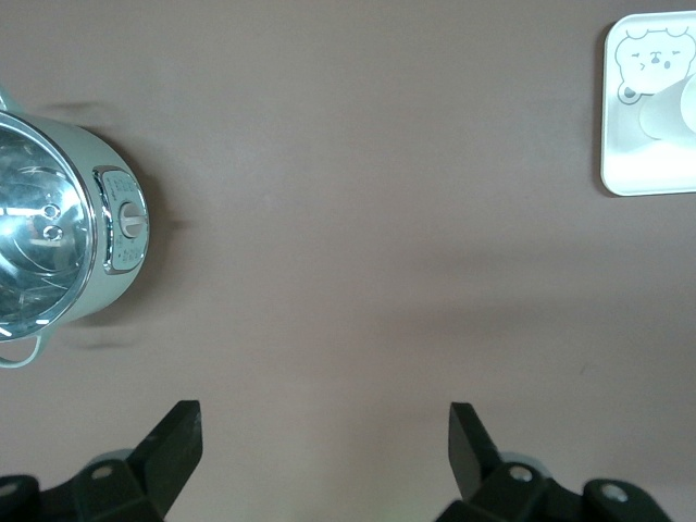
From this vantage point, how far off is the tray at pixel (625, 153) (cm)? Tell me briefly.
Answer:
Its depth is about 54.7 centimeters.
Along the viewing direction, how far away is the spot at (232, 504) (cm)? Tell me briefly.
Answer:
It's about 62.1 centimeters away.
What's the distance from my viewpoint to the spot at (424, 177) (cm)? Tell me briefly.
Answer:
The camera is 55.4 centimeters from the spot at (424, 177).
From where this photo was taken, how far away is the spot at (10, 251) (cm)? Tell me briefly.
Answer:
Looks like 50.9 centimeters.
I'd like the distance from the camera to the spot at (447, 108). [cm] Tell me briefly.
Answer:
That's 54.2 centimeters.
